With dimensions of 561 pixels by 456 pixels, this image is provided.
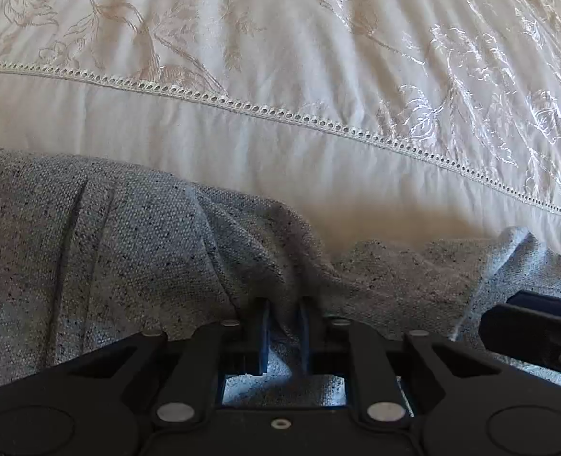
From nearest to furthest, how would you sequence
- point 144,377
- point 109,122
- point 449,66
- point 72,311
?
point 144,377 → point 72,311 → point 109,122 → point 449,66

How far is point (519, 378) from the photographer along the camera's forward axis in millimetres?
59

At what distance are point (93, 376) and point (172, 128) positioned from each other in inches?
4.94

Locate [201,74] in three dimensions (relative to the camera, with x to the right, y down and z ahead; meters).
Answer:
(-0.042, -0.081, 0.174)

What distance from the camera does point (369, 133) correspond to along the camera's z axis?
0.632 ft

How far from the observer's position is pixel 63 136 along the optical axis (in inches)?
5.83

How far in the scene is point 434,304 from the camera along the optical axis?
0.435 feet

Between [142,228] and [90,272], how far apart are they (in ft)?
0.086

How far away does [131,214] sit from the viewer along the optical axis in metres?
0.123

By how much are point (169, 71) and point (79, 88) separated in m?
0.050

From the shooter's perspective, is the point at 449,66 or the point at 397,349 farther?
the point at 449,66

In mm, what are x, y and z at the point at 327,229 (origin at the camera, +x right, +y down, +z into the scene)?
(23, 1, 175)

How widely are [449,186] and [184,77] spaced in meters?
0.166

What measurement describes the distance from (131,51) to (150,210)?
0.343 feet

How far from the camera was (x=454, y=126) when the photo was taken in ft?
0.702

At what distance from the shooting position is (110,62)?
0.163 metres

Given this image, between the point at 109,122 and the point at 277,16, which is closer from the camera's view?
the point at 109,122

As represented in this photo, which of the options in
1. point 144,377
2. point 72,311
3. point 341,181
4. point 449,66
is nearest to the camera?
point 144,377

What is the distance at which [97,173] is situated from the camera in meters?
0.121

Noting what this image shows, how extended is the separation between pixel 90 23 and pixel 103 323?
6.69 inches

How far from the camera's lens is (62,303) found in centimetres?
11.4

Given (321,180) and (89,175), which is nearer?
(89,175)

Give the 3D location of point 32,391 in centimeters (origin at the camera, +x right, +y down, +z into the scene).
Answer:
(-5.1, 3.3, 5.4)
